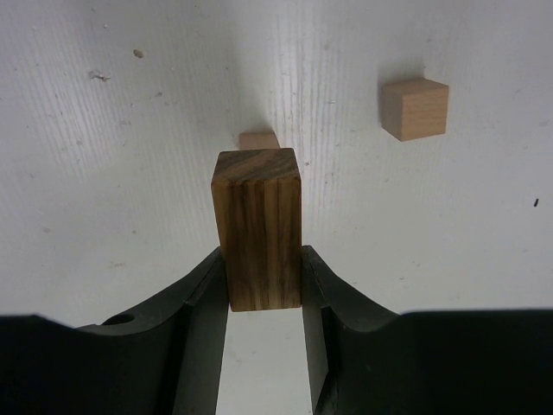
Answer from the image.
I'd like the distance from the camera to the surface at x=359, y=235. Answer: around 28.0 cm
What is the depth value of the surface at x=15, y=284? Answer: around 26.4 cm
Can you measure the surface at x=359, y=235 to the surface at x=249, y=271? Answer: around 16.9 cm
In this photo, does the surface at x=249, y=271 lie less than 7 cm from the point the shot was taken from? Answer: no
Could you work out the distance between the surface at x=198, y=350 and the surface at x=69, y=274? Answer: around 22.8 cm
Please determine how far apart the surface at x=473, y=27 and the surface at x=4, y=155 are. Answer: around 30.9 cm
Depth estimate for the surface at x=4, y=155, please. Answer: around 21.7 cm
